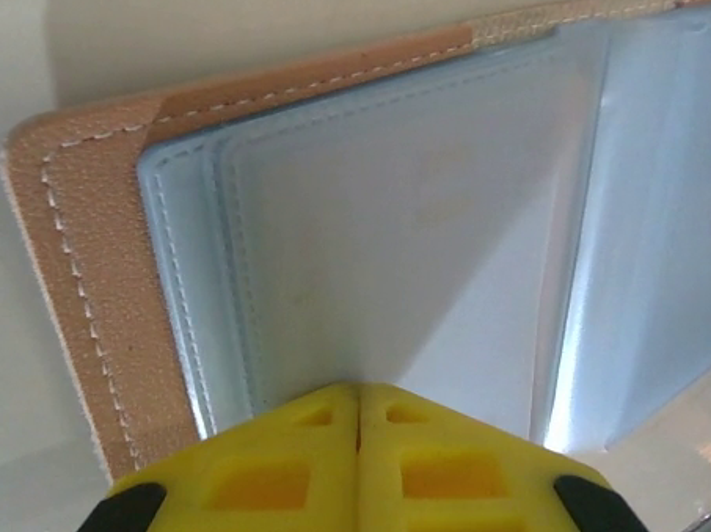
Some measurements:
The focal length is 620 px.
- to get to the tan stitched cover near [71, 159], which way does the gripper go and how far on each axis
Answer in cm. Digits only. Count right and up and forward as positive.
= [-3.0, 4.7, -1.1]
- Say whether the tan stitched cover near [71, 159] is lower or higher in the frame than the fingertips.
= higher
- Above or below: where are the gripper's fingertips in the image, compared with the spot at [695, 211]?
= below
